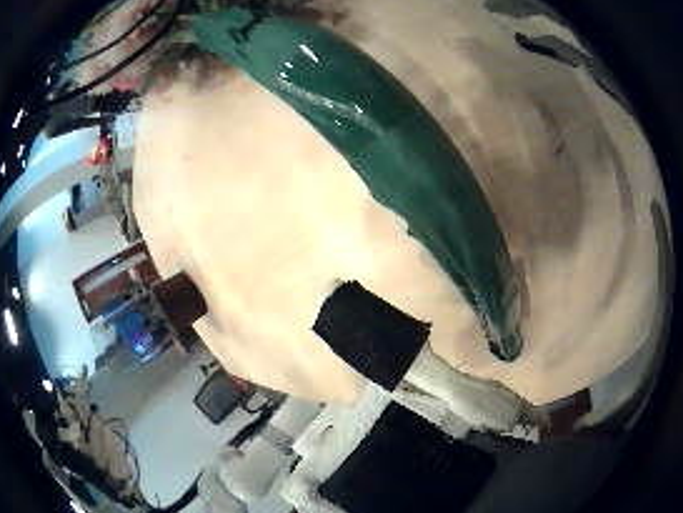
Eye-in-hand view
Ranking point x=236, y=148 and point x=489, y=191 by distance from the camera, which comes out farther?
point x=236, y=148
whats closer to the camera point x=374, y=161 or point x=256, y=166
point x=374, y=161
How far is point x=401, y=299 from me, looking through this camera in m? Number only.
0.139
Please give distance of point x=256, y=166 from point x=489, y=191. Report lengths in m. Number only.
0.173
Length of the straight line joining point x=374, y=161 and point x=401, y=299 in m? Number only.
0.105
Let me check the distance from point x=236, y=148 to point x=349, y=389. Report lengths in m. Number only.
0.317
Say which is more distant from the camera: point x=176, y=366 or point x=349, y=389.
point x=176, y=366
